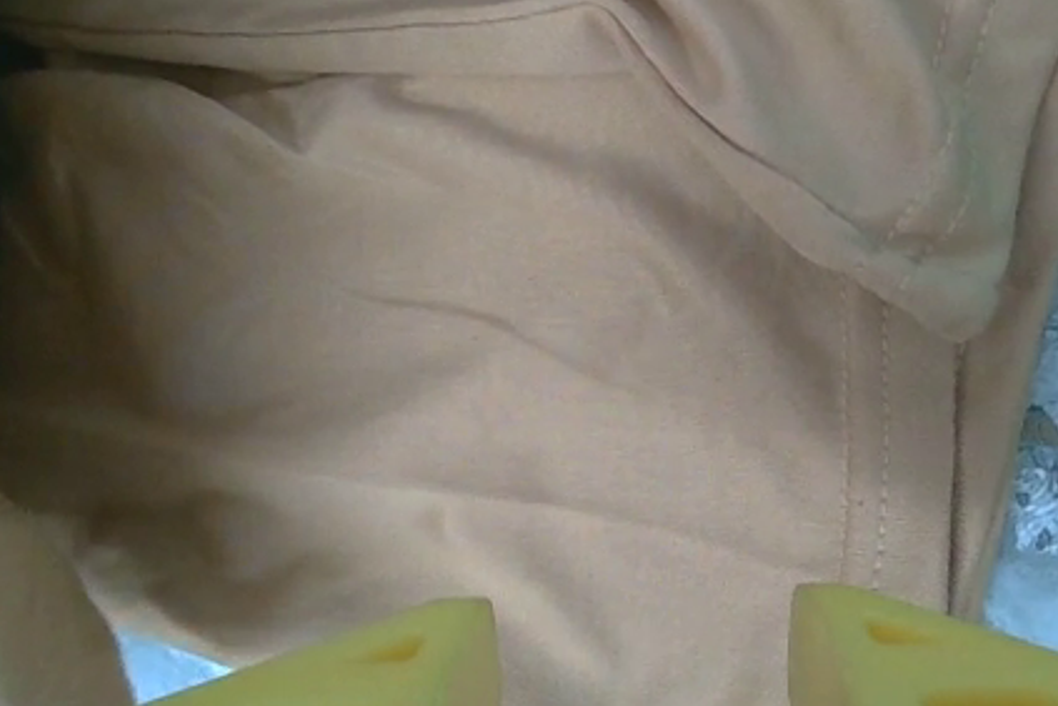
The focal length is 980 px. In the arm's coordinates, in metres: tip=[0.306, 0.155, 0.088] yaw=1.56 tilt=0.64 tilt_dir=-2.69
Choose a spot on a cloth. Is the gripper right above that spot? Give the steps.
Cloth: at (546, 78)
Spot straight below the gripper: (778, 531)
Error right in the picture ≈ -0.039 m
Error up in the picture ≈ 0.080 m
Picture right, in the arm's axes = (cos(yaw), sin(yaw)) = (cos(1.56), sin(1.56)) = (0.011, 1.000)
Picture up, in the arm's axes = (-sin(yaw), cos(yaw)) = (-1.000, 0.011)
Move = error right × picture right + error up × picture up = -0.039 × (0.011, 1.000) + 0.080 × (-1.000, 0.011) = (-0.080, -0.038) m
Target = tip + move = (0.306, 0.155) + (-0.080, -0.038) = (0.226, 0.117) m
Distance to move = √((-0.080)² + (-0.038)²) = 0.089 m
Lined up (within 0.02 m)? 0.089 ≥ 0.02, so no
